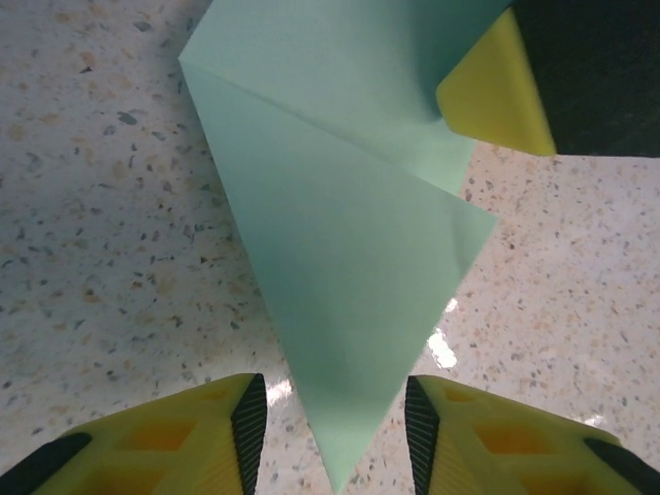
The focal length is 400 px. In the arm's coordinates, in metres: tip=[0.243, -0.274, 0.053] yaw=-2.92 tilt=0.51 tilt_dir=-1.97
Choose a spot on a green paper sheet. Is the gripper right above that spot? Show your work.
Green paper sheet: at (340, 268)
Where the gripper would land: (301, 348)
Offset right in the picture ≈ 0.014 m
Offset up in the picture ≈ 0.025 m
Picture right, in the arm's axes = (cos(yaw), sin(yaw)) = (cos(-2.92), sin(-2.92)) = (-0.976, -0.220)
Picture up, in the arm's axes = (-sin(yaw), cos(yaw)) = (0.220, -0.976)
Move = offset right · picture right + offset up · picture up = 0.014 · (-0.976, -0.220) + 0.025 · (0.220, -0.976) = (-0.008, -0.027) m
Target = tip + move = (0.243, -0.274) + (-0.008, -0.027) = (0.235, -0.301) m
Distance to move = √((-0.008)² + (-0.027)²) = 0.028 m
Lined up (within 0.02 m)? 0.028 ≥ 0.02, so no
